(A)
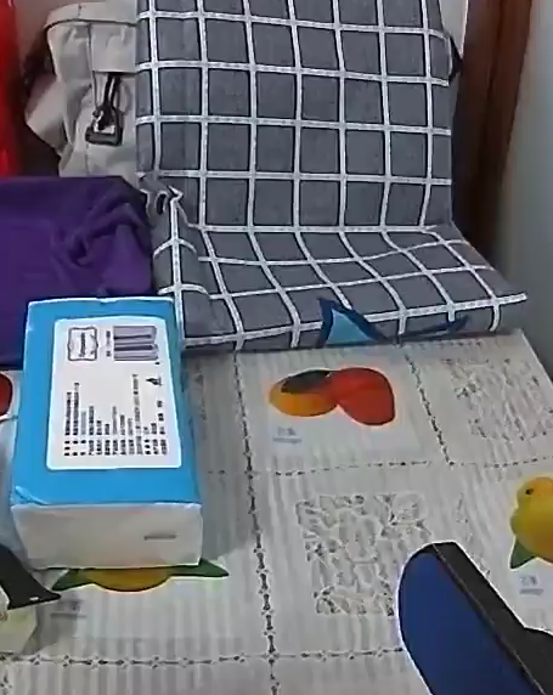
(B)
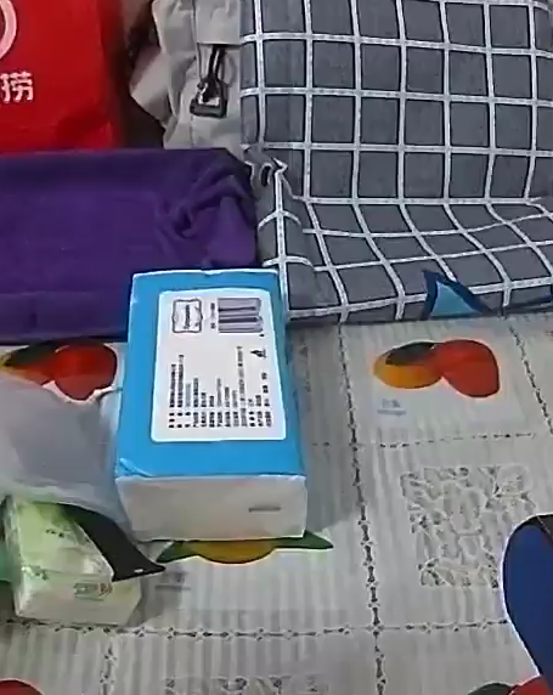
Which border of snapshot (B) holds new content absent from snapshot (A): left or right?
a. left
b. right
a
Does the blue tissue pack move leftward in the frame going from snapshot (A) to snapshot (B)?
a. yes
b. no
b
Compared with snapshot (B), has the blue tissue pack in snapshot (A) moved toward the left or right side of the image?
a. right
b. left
b
